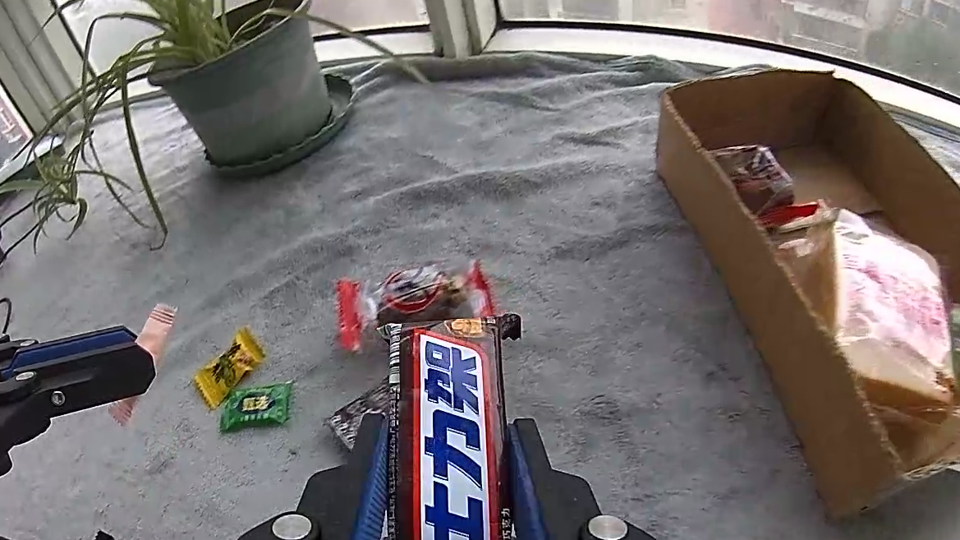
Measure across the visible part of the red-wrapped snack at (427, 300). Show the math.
True span ≈ 8.0 cm
Edges: (338, 317), (489, 289)
Span in the image = √((489 − 338)² + (317 − 289)²) = 154 px
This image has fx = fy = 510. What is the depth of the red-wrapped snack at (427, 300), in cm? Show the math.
Depth = focal length × true span ÷ span in the image = 510 × 8.0 ÷ 154 = 26.5 cm
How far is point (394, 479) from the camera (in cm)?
10.4
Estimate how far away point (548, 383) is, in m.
0.24
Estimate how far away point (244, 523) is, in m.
0.22
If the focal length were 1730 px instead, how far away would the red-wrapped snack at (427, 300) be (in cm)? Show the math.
Depth = focal length × true span ÷ span in the image = 1730 × 8.0 ÷ 154 = 89.9 cm
